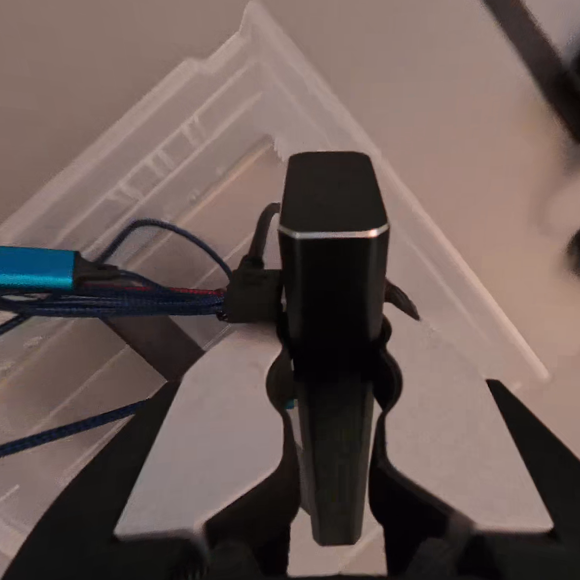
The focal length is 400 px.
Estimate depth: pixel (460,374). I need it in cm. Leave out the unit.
8.9
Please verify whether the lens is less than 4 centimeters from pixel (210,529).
no
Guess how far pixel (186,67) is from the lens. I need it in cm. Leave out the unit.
17.6
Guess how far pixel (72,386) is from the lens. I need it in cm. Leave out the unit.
28.2
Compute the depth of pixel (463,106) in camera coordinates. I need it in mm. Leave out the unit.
276
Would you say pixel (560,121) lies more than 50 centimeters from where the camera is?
no
